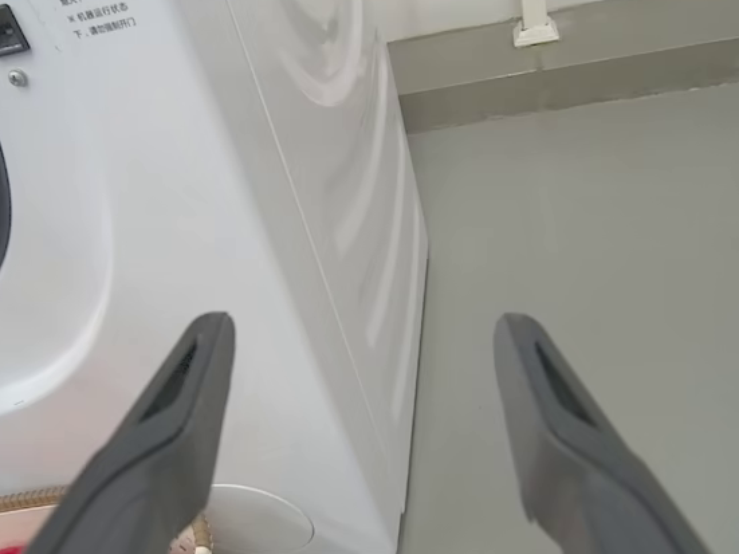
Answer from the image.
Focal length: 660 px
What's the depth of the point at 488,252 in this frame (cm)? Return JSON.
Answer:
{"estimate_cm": 82.6}
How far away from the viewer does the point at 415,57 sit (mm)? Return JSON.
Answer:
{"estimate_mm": 1130}
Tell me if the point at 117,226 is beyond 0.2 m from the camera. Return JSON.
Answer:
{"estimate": true}
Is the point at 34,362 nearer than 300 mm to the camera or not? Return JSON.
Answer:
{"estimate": false}
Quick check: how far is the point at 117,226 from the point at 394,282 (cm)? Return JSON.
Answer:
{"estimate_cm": 33.3}
